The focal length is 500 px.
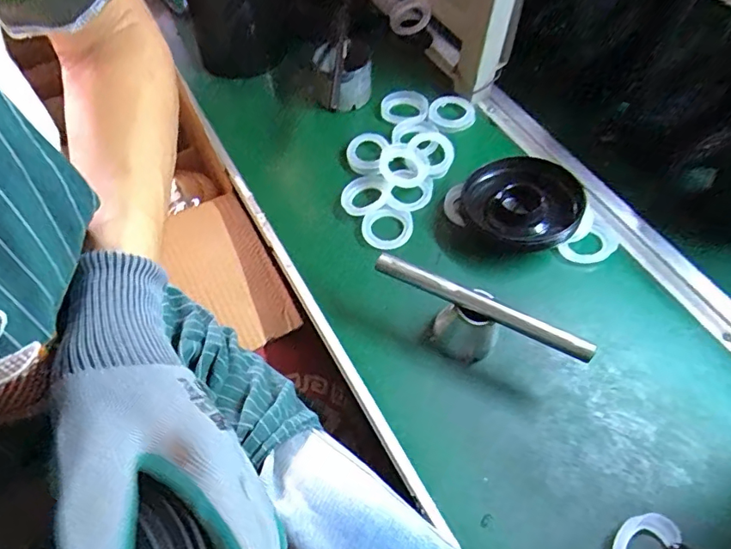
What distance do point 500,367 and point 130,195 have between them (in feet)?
1.226

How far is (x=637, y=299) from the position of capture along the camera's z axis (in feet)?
1.776

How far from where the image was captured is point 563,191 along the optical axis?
0.563 meters

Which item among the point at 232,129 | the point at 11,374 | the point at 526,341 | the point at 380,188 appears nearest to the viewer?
the point at 11,374

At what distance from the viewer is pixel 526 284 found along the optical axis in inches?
21.24

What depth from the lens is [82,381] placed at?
198mm

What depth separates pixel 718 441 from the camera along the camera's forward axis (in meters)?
0.458

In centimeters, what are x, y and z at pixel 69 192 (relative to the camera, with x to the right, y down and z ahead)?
(-11.9, -3.3, 19.7)

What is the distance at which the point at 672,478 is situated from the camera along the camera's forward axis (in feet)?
1.445

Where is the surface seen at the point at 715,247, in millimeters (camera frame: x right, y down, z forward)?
(415, -27, 648)

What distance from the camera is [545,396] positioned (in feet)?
1.567

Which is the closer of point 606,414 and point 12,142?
point 12,142

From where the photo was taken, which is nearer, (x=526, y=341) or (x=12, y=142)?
(x=12, y=142)

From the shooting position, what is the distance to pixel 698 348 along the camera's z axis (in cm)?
51.8

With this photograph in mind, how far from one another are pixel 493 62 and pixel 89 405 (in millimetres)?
641

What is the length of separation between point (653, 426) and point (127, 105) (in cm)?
48.8

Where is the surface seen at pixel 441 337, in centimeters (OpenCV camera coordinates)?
(7.3, 6.4, 50.4)

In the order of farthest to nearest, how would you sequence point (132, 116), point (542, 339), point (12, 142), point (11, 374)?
point (542, 339)
point (132, 116)
point (11, 374)
point (12, 142)

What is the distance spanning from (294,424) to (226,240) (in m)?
0.317

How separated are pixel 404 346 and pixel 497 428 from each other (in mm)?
118

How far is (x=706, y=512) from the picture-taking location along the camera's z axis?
0.420 m

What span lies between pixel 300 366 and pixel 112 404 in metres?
0.360

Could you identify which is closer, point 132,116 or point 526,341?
point 132,116
